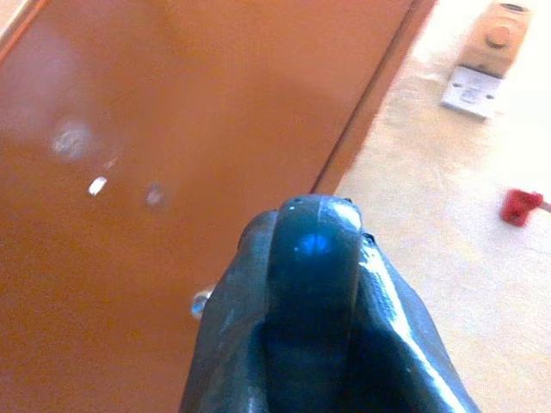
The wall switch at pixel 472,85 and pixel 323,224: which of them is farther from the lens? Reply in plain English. In this photo, of the wall switch at pixel 472,85 and pixel 323,224, the more distant one is the wall switch at pixel 472,85.
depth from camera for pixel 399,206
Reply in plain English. Pixel 399,206 sits 64.9 cm from the camera.
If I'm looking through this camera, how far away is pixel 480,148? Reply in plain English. Pixel 480,148 appears at a camera distance of 65.8 cm.
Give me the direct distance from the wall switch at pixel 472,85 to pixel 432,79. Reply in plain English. The wall switch at pixel 472,85 and pixel 432,79 sit about 7.5 cm from each other.
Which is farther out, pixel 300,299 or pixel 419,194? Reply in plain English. Seen from the camera, of pixel 300,299 and pixel 419,194 the further one is pixel 419,194.
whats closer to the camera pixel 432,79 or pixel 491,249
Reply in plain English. Of the two, pixel 432,79 and pixel 491,249, the one nearest the camera is pixel 491,249.
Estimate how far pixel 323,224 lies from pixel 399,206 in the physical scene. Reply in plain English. The 3D distance between pixel 399,206 and pixel 323,224 comes to 62.8 cm.
